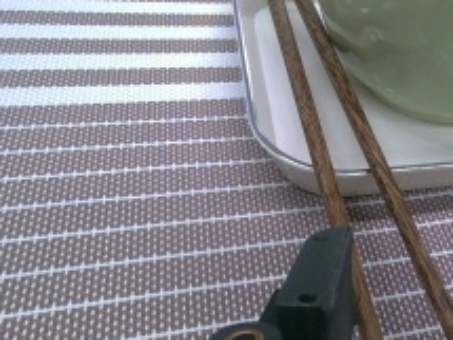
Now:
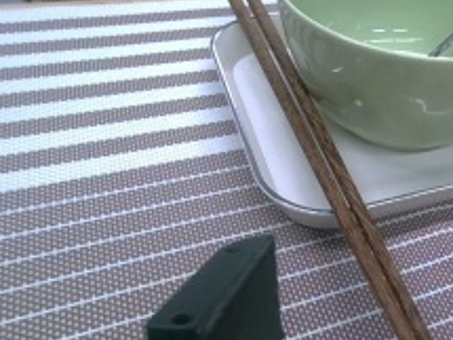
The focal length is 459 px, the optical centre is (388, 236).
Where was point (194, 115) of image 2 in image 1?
[200, 57]
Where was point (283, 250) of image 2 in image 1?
[272, 213]
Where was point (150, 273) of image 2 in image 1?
[112, 218]
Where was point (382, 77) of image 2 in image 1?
[416, 14]
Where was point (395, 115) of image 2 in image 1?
[427, 70]
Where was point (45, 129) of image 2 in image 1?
[34, 51]
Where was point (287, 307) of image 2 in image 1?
[265, 280]
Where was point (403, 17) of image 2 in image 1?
out of view
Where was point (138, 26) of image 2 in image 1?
out of view
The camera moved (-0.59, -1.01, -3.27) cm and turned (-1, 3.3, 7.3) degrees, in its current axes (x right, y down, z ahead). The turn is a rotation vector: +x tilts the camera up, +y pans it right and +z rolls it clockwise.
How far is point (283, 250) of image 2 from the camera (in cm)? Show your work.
Same point in image 1: (272, 213)
Lens distortion: small
Corrected for the turn = (272, 213) rotated by (1, -3.3, -7.3) degrees = (241, 221)
Parallax in x = 241 - 283 = -42 px
Pixels from centre = 241 - 388 = -147 px
Depth = (focal length * move right - pixels from centre * move ahead) / parallax = (459 * (-0.59) - (-147) * (-3.27)) / (-42) = (-270.81 - 480.69) / (-42) = -751.5 / (-42) = 17.9 cm
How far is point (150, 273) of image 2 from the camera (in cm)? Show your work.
Same point in image 1: (112, 218)
Lens distortion: small
Corrected for the turn = (112, 218) rotated by (1, -3.3, -7.3) degrees = (74, 247)
Parallax in x = 74 - 150 = -76 px
Pixels from centre = 74 - 388 = -314 px
Depth = (focal length * move right - pixels from centre * move ahead) / parallax = (459 * (-0.59) - (-314) * (-3.27)) / (-76) = (-270.81 - 1026.78) / (-76) = -1297.59 / (-76) = 17.1 cm
